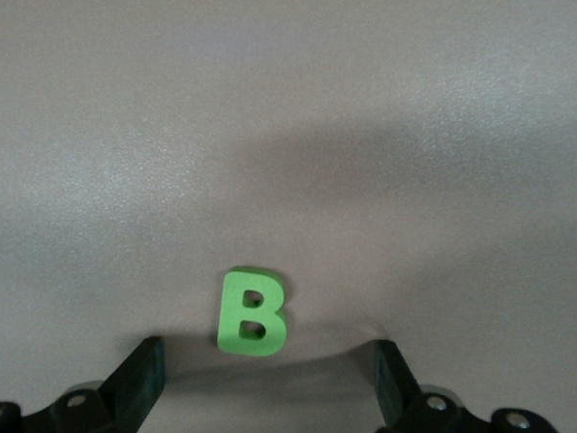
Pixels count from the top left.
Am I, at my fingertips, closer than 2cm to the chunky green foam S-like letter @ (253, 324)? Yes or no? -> no
